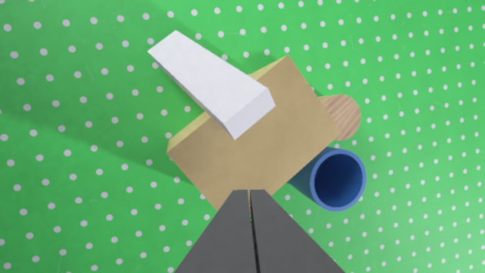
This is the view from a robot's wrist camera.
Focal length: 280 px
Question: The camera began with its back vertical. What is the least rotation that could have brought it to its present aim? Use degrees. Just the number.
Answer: 76

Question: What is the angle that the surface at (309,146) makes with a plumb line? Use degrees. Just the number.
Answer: 90

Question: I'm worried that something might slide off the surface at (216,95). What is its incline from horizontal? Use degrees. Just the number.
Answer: 56

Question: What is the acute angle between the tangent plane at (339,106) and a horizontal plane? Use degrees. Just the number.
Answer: 0

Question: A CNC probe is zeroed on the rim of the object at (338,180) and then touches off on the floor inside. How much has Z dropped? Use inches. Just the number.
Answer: 3

